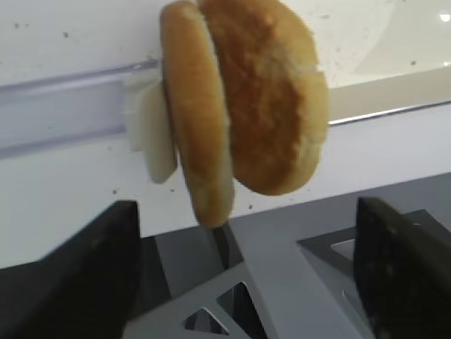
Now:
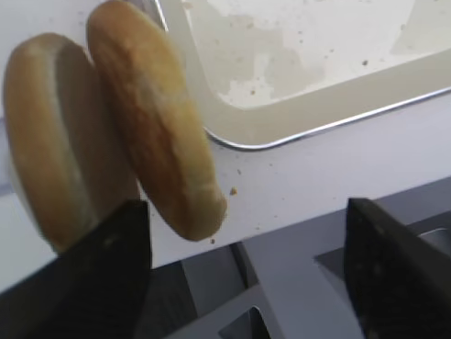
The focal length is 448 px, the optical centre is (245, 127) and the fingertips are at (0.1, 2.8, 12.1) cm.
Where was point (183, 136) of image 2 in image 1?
[311, 100]
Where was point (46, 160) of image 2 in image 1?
[209, 105]
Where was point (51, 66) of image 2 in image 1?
[206, 30]
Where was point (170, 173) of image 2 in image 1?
[277, 132]
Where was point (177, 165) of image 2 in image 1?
[296, 125]
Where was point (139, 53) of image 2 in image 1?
[280, 28]
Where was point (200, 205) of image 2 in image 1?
[304, 160]
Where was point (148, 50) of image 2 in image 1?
[288, 27]
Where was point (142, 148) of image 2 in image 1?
[240, 111]
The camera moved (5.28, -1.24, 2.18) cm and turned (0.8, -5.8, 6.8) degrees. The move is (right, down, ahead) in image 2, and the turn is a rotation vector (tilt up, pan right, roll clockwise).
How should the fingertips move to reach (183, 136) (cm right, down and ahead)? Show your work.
Match in image 1: (311, 100)
Lens distortion: small
Without the rotation = (311, 100) rotated by (-0.8, 5.8, -6.8) degrees = (355, 95)
Disparity in x = 355 - 183 = 172 px
Pixels from centre = 355 - 245 = 110 px
Depth = (focal length * move right - pixels from centre * move ahead) / disparity = (448 * 5.28 - 110 * 2.18) / 172 = (2365.44 - 239.8) / 172 = 2125.64 / 172 = 12.4 cm
Right of the camera = (x - centre x) * depth / focal length = (183 - 245) * 12.4 / 448 = -1.7 cm
Down from the camera = (y - centre y) * depth / focal length = (136 - 127) * 12.4 / 448 = 0.2 cm
From the fingertips = (right, down, depth) - fingertips = (-1.7, 0.2, 12.4) - (0.1, 2.8, 12.1) = (-1.8, -2.6, 0.3) cm
Between the fingers? no
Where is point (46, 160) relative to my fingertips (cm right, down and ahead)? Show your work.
Match in image 1: (209, 105)
Lens distortion: small
Without the rotation = (209, 105) rotated by (-0.8, 5.8, -6.8) degrees = (252, 113)
Disparity in x = 252 - 46 = 206 px
Pixels from centre = 252 - 245 = 7 px
Depth = (focal length * move right - pixels from centre * move ahead) / disparity = (448 * 5.28 - 7 * 2.18) / 206 = (2365.44 - 15.26) / 206 = 2350.18 / 206 = 11.4 cm
Right of the camera = (x - centre x) * depth / focal length = (46 - 245) * 11.4 / 448 = -5.1 cm
Down from the camera = (y - centre y) * depth / focal length = (160 - 127) * 11.4 / 448 = 0.8 cm
From the fingertips = (right, down, depth) - fingertips = (-5.1, 0.8, 11.4) - (0.1, 2.8, 12.1) = (-5.2, -2.0, -0.7) cm
Between the fingers? no
